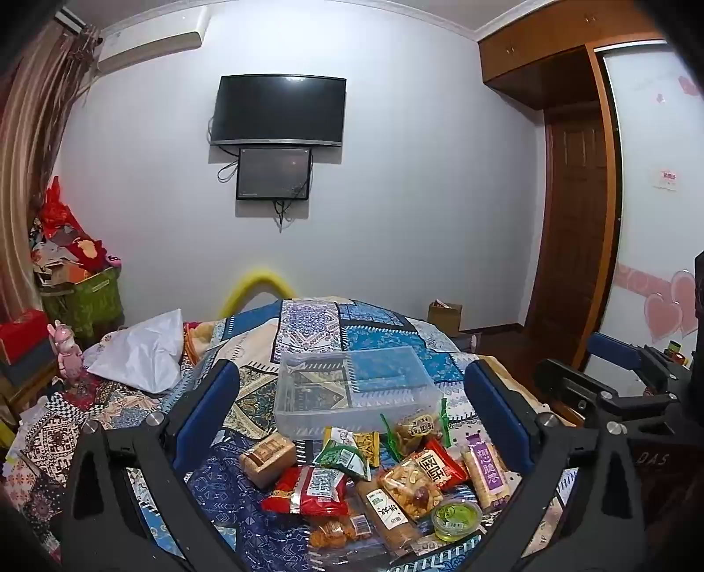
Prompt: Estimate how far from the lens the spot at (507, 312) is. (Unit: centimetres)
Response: 206.3 centimetres or so.

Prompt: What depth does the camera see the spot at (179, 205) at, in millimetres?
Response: I'd say 1253 millimetres.

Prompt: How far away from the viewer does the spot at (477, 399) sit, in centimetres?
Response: I'd say 9.6 centimetres.

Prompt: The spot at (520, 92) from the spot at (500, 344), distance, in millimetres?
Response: Somewhere around 2058 millimetres.

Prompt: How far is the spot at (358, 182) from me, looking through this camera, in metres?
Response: Looks like 1.474 metres.

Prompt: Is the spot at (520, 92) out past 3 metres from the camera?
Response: No.

